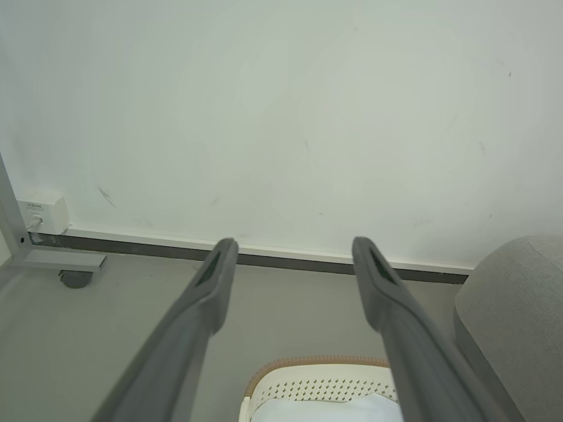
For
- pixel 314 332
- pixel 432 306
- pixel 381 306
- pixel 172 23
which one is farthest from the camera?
pixel 432 306

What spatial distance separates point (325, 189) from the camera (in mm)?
718

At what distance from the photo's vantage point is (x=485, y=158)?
69.0cm

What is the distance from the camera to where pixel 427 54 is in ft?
1.895

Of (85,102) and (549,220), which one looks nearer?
(85,102)

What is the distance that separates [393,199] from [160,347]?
748 millimetres

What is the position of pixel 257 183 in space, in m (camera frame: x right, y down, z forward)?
(-0.057, -0.067, 0.703)

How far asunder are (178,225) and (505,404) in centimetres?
79.0

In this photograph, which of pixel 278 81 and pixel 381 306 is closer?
pixel 381 306

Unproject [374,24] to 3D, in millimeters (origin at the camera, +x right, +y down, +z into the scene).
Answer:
(179, -359, 550)

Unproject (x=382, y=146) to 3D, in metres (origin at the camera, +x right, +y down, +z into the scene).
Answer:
(0.236, -0.150, 0.668)

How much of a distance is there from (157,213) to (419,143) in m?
0.664

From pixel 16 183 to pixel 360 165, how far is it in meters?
0.829

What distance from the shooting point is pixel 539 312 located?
451 millimetres

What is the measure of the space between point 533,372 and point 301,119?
2.085 ft

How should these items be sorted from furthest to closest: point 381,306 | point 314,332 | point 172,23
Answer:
point 314,332, point 172,23, point 381,306

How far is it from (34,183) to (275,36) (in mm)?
651

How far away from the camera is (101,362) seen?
526mm

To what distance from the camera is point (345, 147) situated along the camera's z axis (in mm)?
667

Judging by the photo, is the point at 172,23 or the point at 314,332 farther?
the point at 314,332

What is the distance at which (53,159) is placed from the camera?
0.655 m

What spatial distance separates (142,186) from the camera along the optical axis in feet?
2.280

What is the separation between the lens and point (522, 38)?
56.3 cm
